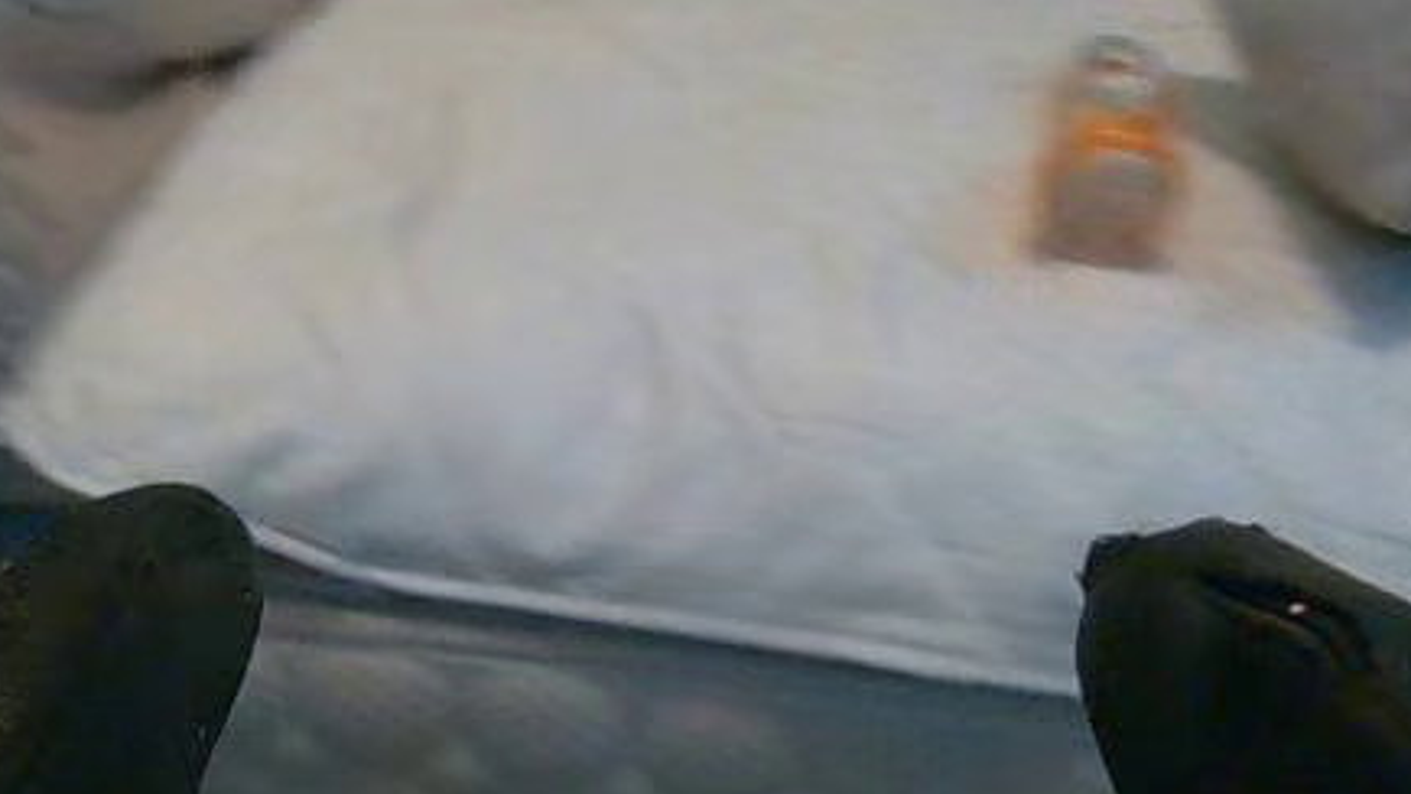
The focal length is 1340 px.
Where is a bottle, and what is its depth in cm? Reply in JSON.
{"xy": [1107, 164], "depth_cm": 54.5}
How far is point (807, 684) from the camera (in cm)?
51.0
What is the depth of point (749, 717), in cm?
52.4
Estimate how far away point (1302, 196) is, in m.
0.607
